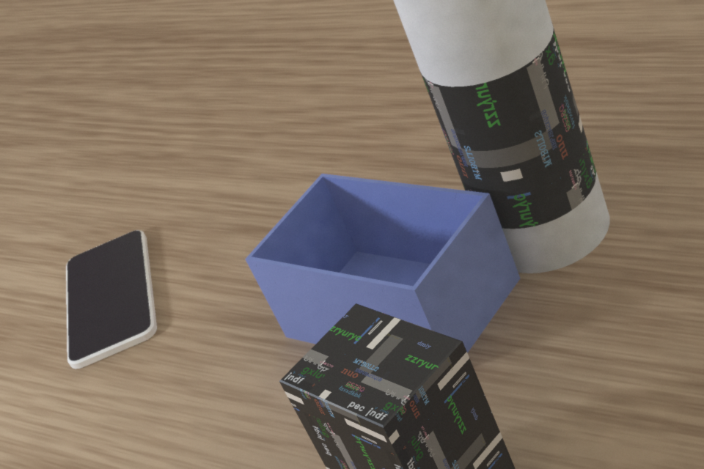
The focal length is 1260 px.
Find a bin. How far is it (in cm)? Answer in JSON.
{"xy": [386, 250], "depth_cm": 91.5}
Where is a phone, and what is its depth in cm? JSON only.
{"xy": [109, 300], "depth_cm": 99.5}
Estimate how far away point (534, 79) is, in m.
0.768
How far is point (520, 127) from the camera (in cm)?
78.1
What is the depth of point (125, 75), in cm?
133.8
